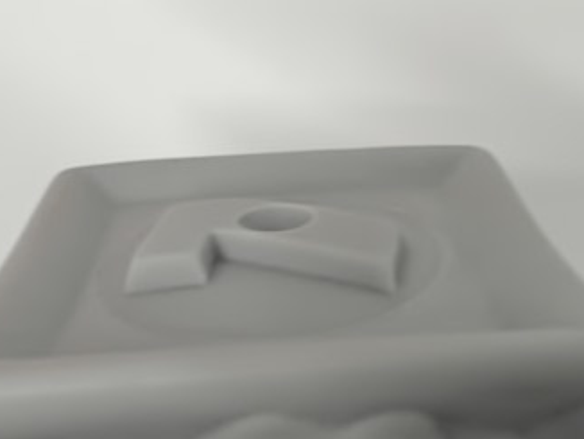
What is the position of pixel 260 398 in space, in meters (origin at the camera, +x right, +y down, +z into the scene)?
(-0.002, 0.013, 0.070)

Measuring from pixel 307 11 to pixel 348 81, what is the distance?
0.050 ft

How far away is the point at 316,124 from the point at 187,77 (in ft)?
0.085

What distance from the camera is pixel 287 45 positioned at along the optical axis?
166 mm

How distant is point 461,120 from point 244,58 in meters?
0.043

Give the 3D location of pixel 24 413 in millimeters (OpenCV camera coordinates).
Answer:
(-20, 14, 70)

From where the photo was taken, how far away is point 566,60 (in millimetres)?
167

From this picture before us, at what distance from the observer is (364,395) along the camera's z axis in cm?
7.0

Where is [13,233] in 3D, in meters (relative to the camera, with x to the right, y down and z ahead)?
(-0.055, 0.003, 0.180)

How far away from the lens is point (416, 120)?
17.1 centimetres

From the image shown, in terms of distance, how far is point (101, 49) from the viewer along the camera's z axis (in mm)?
167

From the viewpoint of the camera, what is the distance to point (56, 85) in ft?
0.556

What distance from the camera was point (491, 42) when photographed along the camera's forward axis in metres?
0.166

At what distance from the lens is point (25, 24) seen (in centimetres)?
16.6

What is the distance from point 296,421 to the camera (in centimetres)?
7.0
